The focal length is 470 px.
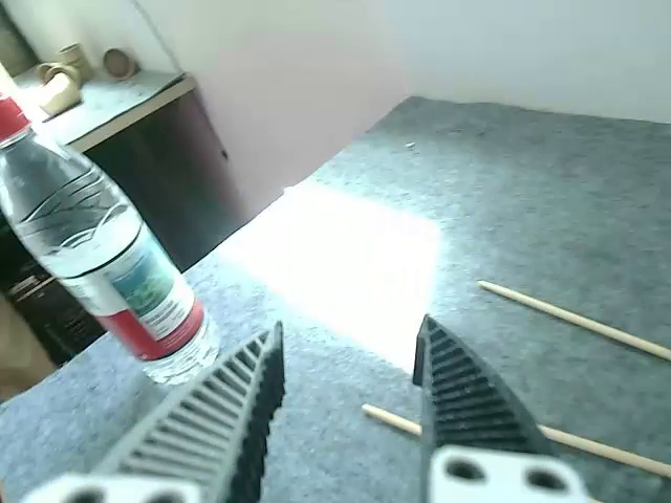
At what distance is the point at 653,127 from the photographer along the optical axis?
0.44m

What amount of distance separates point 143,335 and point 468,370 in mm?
270

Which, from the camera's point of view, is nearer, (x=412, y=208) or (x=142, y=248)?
(x=142, y=248)

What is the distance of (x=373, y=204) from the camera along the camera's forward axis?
1.516 feet

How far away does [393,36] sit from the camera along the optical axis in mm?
648

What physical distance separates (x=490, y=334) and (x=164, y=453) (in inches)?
10.57

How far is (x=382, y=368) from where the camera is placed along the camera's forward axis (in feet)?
1.06

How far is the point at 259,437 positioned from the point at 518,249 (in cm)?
31.6

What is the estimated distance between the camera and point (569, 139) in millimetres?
463

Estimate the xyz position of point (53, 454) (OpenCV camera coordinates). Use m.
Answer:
(-0.194, 0.142, 0.331)

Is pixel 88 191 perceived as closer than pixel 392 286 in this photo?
Yes

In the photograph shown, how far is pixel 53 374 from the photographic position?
392 mm

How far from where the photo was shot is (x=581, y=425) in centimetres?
26.1

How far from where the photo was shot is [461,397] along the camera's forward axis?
96 mm

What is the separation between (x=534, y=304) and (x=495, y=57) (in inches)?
13.91

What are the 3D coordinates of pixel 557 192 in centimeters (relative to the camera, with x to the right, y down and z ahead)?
(19.4, -5.1, 41.0)

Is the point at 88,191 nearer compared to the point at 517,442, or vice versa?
the point at 517,442
